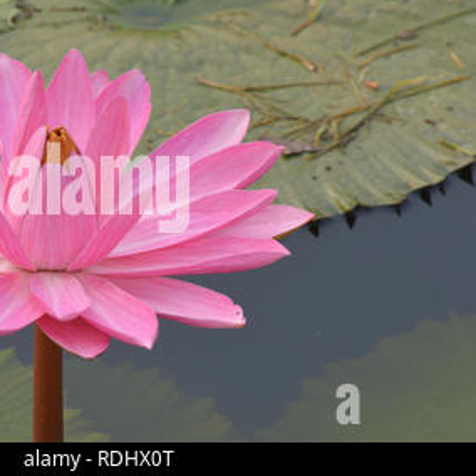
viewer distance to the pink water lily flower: 18.8 in.
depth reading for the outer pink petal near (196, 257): 19.2 in.
